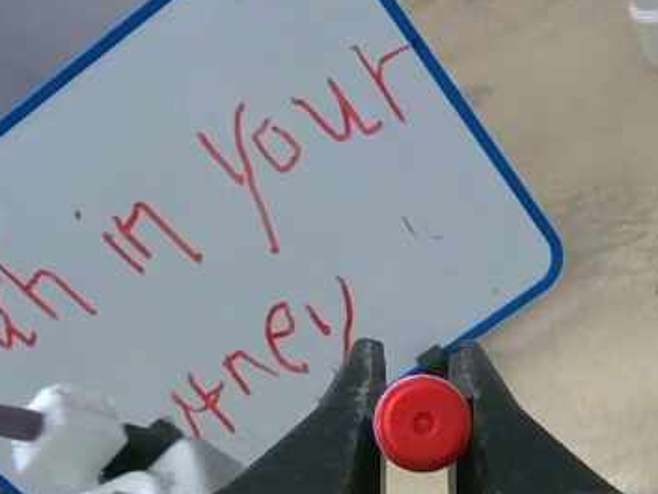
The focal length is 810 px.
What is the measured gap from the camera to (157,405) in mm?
406

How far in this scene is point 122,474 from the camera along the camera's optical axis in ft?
0.623

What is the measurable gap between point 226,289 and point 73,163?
3.39 inches

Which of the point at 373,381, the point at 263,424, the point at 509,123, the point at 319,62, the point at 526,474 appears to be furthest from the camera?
the point at 509,123

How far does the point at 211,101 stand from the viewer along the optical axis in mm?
358

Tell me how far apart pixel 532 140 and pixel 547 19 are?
11.2 centimetres

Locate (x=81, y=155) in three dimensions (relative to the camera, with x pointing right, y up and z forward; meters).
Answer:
(-0.106, 0.039, 0.367)

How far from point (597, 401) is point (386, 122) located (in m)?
0.158

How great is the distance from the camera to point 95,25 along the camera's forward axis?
35.81 inches

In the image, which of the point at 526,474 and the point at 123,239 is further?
the point at 123,239

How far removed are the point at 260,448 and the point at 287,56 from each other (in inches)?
7.62

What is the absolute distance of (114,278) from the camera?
0.385m

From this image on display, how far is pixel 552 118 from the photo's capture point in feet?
1.575

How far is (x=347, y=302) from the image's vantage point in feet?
1.271

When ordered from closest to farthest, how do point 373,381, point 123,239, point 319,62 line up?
point 373,381
point 319,62
point 123,239

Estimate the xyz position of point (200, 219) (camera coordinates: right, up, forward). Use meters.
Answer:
(-0.057, 0.012, 0.375)

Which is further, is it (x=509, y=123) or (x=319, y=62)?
(x=509, y=123)

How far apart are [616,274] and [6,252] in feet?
0.939

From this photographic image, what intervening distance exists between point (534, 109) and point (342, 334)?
0.668 feet

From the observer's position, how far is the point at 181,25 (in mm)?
348

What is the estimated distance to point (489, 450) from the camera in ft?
0.293

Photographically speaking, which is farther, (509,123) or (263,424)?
(509,123)

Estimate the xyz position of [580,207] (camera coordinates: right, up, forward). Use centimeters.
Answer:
(13.7, 2.1, 42.8)
